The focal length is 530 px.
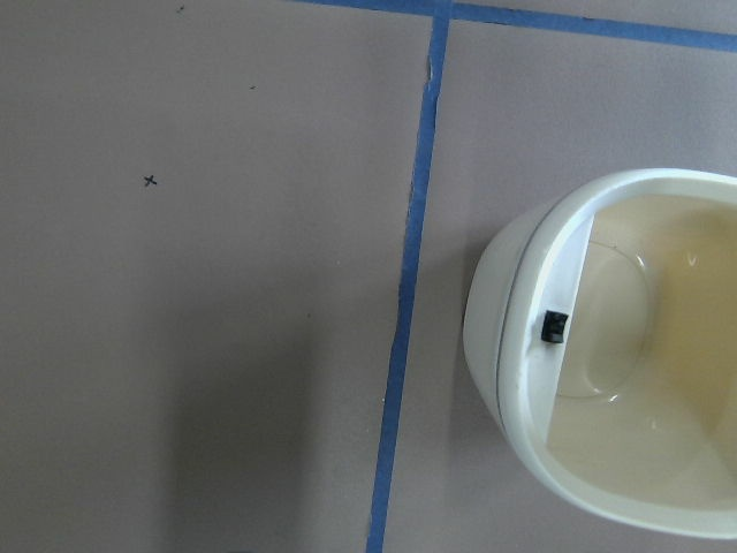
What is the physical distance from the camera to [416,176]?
33.0 centimetres

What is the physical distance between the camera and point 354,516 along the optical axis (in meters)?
0.34

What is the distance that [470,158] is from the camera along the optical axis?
329 mm

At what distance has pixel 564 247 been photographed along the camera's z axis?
0.20 metres

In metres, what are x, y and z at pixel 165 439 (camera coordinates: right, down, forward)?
(-0.130, 0.105, 0.339)

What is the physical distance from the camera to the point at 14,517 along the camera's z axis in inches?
13.46

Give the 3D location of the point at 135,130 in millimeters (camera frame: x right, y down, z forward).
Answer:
(-147, -90, 333)

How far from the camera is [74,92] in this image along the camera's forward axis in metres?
0.33

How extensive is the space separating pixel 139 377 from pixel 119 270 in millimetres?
69

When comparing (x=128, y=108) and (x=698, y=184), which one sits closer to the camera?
(x=698, y=184)

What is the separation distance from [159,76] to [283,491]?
0.892ft

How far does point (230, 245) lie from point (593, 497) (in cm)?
24.0

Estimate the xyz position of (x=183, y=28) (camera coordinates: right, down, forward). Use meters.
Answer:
(-0.116, -0.153, 0.330)

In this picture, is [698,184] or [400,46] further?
[400,46]

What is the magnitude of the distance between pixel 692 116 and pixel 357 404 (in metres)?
0.27

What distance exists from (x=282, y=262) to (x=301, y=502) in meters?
0.15

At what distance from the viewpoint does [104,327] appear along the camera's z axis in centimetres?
33.7

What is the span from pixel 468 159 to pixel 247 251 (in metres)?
0.15

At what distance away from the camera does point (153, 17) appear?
33.0cm

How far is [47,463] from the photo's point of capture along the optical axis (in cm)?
34.0
